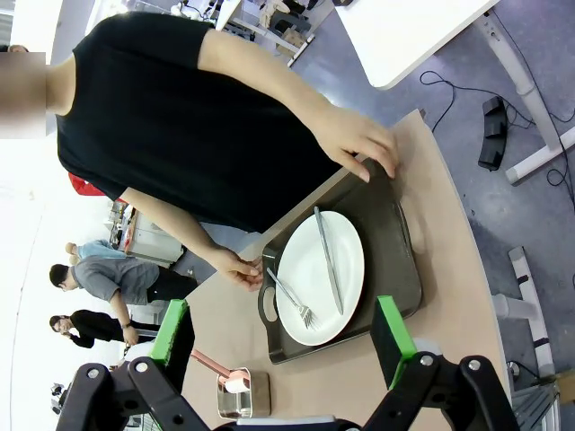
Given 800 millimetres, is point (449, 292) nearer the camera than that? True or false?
True.

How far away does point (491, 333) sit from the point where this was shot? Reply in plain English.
From the look of it, point (491, 333) is 332 millimetres from the camera.

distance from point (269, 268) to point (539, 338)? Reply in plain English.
As the crow flies, point (269, 268) to point (539, 338) is 969 millimetres.

